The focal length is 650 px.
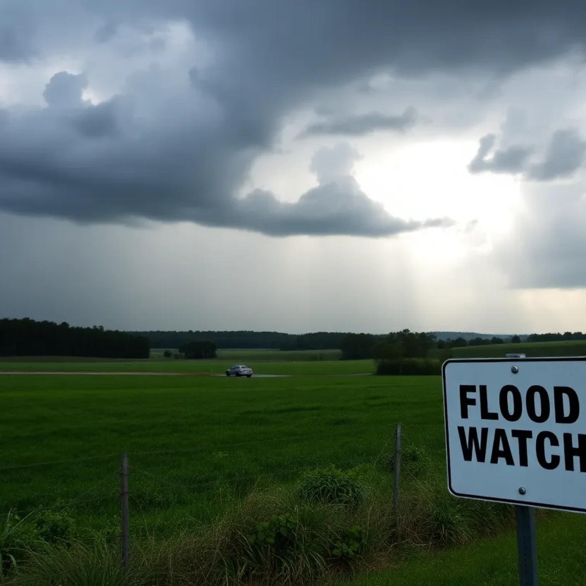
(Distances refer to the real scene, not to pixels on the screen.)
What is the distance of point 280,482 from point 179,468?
14.4ft

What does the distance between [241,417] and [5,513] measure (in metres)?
17.9

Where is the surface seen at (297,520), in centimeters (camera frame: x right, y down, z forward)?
(4, 245, 698)

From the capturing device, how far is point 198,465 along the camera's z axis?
17.9m

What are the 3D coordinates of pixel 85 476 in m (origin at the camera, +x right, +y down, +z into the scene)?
(-5.50, 4.86, 17.12)

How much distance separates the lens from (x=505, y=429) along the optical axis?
237 cm

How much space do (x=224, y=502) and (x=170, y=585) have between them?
5.88 m

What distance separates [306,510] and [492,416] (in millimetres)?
5221

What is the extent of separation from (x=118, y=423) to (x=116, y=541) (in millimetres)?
22175

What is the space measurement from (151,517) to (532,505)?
10.6 meters

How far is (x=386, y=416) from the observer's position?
30.2 meters

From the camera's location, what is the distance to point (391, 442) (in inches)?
754

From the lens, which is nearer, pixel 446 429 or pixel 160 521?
pixel 446 429

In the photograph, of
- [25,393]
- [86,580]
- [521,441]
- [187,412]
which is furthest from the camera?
[25,393]

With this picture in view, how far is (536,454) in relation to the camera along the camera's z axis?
7.51 ft

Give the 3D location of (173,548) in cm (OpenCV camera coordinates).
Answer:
(-124, 265, 668)

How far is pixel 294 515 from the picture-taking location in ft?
23.5

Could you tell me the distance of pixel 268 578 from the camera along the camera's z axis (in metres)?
6.54

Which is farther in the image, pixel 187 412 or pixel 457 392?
pixel 187 412

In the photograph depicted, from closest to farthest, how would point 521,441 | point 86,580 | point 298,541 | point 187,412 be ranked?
point 521,441 → point 86,580 → point 298,541 → point 187,412

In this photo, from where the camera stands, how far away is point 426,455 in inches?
546

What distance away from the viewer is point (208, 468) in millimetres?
17438

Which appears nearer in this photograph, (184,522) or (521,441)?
(521,441)
